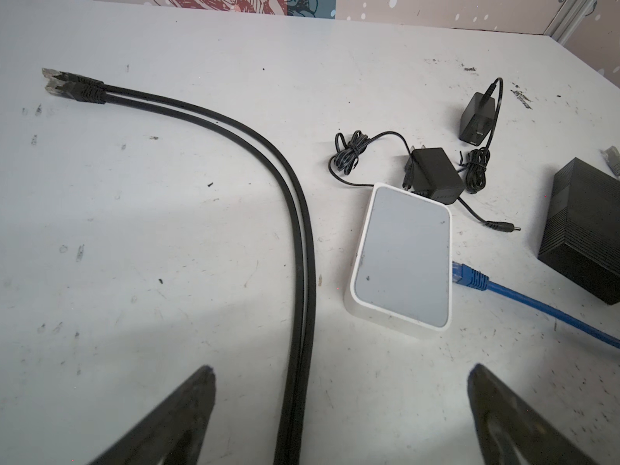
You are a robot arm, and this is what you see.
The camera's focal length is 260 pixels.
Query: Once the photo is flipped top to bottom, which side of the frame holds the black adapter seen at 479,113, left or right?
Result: right
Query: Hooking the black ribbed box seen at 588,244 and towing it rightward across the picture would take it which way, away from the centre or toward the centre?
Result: away from the centre
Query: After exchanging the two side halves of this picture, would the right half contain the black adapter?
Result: no
